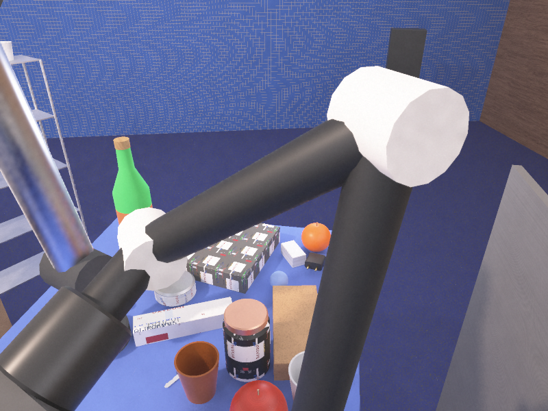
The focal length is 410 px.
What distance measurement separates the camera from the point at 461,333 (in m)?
1.186

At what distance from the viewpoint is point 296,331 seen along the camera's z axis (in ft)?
2.375

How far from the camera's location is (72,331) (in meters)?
0.316

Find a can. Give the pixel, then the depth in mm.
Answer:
[177,292], 823 mm

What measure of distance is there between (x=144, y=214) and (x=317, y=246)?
0.625m

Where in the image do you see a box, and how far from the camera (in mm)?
(179,321), 752 mm

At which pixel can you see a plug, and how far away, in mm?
(315, 262), 933 mm

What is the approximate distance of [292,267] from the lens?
0.946 m

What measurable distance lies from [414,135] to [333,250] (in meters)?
0.095

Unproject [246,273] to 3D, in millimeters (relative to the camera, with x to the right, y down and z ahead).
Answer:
(-58, 142, 858)

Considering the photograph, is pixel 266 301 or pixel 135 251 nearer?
pixel 135 251

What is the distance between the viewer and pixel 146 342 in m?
0.749

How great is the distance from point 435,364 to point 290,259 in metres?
1.193

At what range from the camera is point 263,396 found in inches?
22.55

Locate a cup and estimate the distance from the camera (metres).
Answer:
[198, 364], 0.674 metres

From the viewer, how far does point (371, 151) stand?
22.6 centimetres

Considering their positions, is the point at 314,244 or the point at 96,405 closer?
the point at 96,405

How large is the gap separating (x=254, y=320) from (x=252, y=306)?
31mm

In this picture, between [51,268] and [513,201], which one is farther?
[513,201]

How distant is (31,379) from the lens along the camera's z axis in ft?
0.976

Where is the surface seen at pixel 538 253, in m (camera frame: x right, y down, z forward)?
(0.505, 0.092, 0.785)
